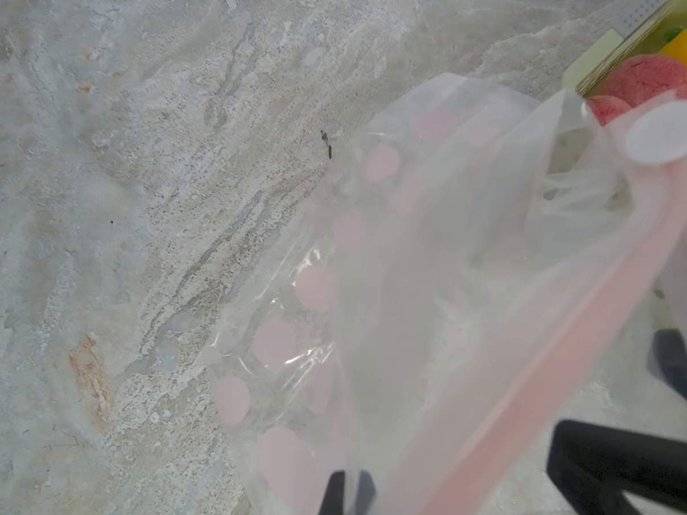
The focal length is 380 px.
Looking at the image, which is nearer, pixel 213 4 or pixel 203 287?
pixel 203 287

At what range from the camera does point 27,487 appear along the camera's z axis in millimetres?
226

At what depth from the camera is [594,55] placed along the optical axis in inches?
9.27

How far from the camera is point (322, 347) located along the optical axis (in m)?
0.257

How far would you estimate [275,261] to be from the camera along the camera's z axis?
0.272 m

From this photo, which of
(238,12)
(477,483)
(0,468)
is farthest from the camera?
(238,12)

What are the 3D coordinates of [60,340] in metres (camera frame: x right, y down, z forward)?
(-0.181, 0.050, 0.248)

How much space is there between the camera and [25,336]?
0.812ft

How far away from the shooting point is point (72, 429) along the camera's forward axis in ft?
0.772

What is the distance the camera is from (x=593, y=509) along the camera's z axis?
78 millimetres

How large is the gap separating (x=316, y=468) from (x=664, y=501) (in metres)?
0.206

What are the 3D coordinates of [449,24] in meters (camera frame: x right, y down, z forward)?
(0.093, -0.191, 0.341)

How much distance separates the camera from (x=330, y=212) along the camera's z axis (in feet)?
0.933

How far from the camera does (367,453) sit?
24.1 centimetres

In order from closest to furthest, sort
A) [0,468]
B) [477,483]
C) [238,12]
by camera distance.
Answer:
[477,483] → [0,468] → [238,12]

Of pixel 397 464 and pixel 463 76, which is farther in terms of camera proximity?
pixel 463 76

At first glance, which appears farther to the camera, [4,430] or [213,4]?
[213,4]

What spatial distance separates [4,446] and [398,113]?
337 millimetres

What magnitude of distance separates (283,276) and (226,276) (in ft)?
0.127

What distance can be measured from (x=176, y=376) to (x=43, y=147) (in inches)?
7.26

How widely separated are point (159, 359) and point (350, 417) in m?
0.128

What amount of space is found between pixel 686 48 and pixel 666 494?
1.149ft

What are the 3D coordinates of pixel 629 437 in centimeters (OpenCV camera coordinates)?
(5.7, 3.4, 7.5)
